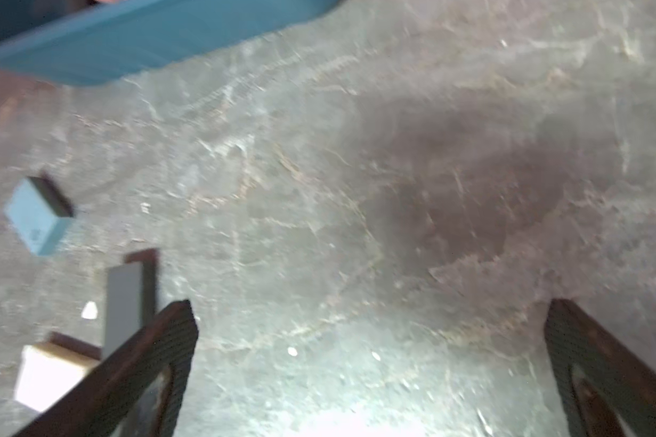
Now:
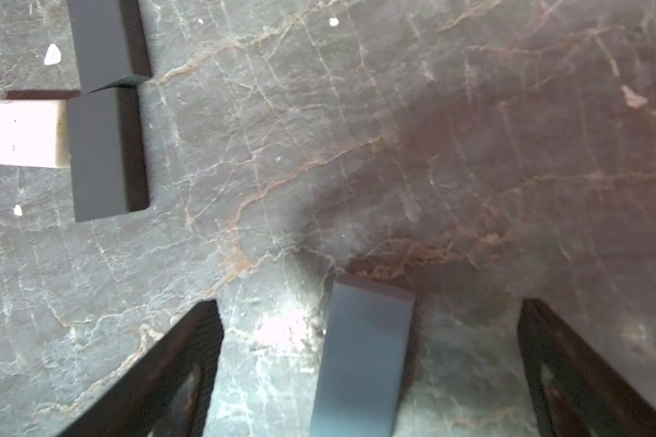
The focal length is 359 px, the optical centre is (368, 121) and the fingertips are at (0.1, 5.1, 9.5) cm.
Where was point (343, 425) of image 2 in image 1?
out of view
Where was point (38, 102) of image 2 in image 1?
[69, 364]
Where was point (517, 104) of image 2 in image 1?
out of view
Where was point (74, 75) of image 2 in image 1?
[101, 335]
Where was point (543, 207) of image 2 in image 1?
out of view
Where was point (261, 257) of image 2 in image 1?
out of view
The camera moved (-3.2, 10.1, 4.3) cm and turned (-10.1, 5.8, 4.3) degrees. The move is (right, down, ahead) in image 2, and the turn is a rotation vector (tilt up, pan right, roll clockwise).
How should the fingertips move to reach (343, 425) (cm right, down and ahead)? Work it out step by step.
Same point in image 1: out of view, so can't triangulate
Estimated depth ≈ 10.7 cm
Right of the camera ≈ -0.8 cm
Down from the camera ≈ 8.5 cm
Offset = (right, down, depth) − fingertips = (-0.8, 8.5, 10.7) − (0.1, 5.1, 9.5) = (-0.9, 3.4, 1.2) cm
Between the fingers? no
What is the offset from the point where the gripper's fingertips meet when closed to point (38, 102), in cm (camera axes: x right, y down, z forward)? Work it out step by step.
Same point in image 1: (69, 364)
Lens distortion: small, but non-square pixels can throw off triangulation
Estimated depth ≈ 14.1 cm
Right of the camera = (x − centre x) × depth ÷ focal length = (38 − 368) × 14.1 ÷ 359 = -13.0 cm
Down from the camera = (y − centre y) × depth ÷ focal length = (102 − 121) × 14.1 ÷ 359 = -0.7 cm
Offset = (right, down, depth) − fingertips = (-13.0, -0.7, 14.1) − (0.1, 5.1, 9.5) = (-13.1, -5.8, 4.6) cm
Between the fingers? no
